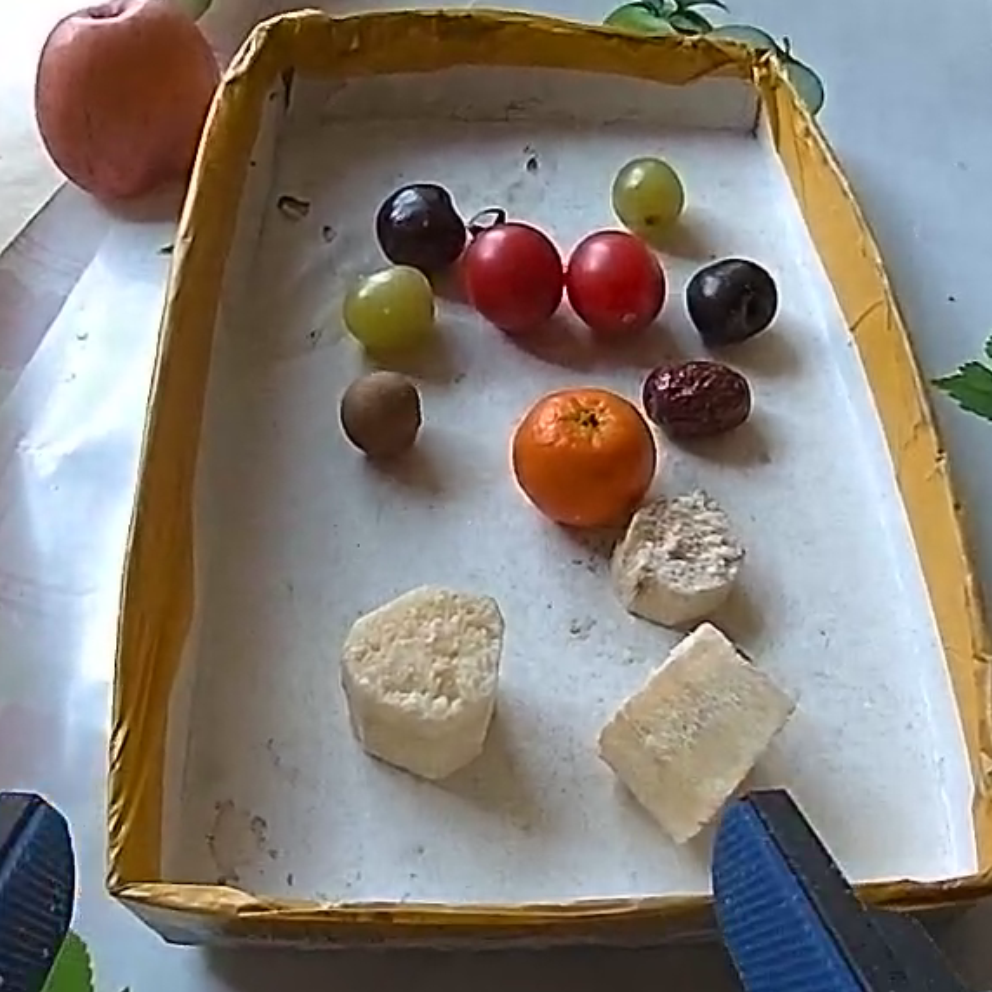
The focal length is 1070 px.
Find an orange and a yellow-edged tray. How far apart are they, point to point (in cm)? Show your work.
Orange: at (584, 459), depth ~ 25.2 cm
Yellow-edged tray: at (897, 358), depth ~ 25.8 cm
Difference across the image ~ 9.2 cm
Depth difference = 25.8 - 25.2 = 0.6 cm
Distance = sqrt(difference across the image**2 + depth difference**2) = sqrt(9.2**2 + 0.6**2) = 9.2 cm
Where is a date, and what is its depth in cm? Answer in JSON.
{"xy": [697, 398], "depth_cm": 27.4}
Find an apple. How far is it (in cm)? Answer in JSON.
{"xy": [124, 94], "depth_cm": 32.6}
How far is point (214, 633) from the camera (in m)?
0.256
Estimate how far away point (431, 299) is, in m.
0.300
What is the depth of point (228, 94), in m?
0.306
